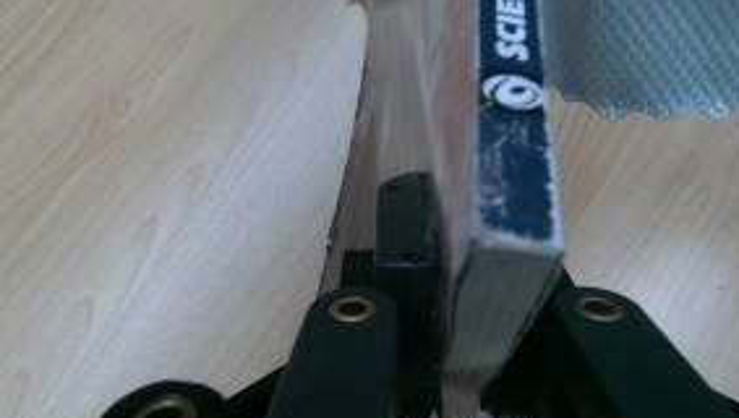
Would point 654,257 be more than 5 inches from the camera in this shot? True or false?
true
Estimate depth: point 729,254. Give it in inches. Digits only.
11.1
Report the depth value at point 257,50. Give it in inches. Digits only.
12.4
Which one is more distant from the lens: point 225,92 or point 633,43?
point 225,92
Estimate the real-world distance between point 654,257 and point 322,254. Give it in inches. Digits only.
6.6
